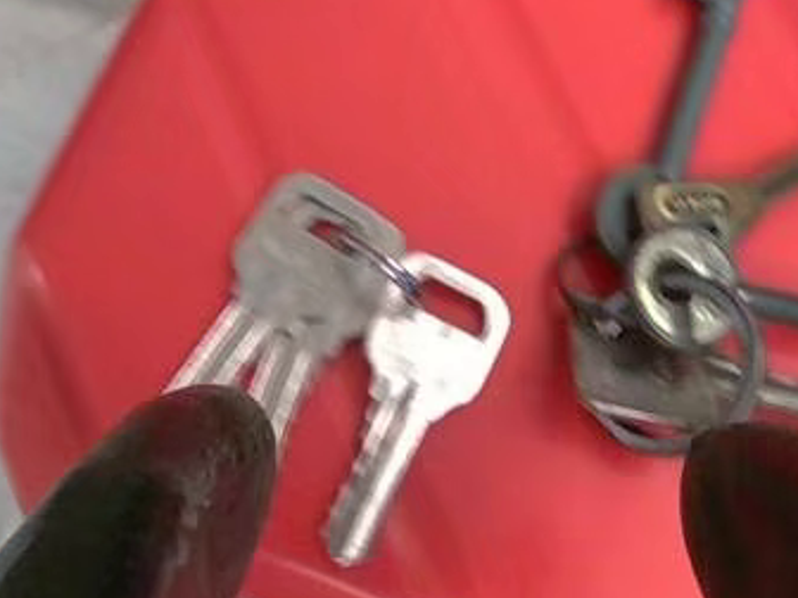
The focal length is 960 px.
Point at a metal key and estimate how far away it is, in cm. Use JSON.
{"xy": [431, 364], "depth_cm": 14.7}
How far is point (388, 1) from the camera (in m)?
0.16
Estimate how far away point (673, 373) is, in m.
0.15
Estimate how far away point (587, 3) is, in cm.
16.4
